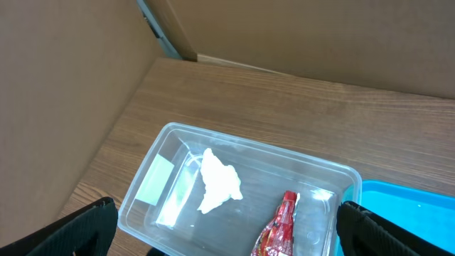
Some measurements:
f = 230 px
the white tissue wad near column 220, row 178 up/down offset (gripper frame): 0.176 m down
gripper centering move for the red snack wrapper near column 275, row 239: 0.072 m right / 0.230 m down
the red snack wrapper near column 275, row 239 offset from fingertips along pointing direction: 0.168 m
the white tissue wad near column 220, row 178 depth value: 0.393 m
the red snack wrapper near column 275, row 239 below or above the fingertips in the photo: below
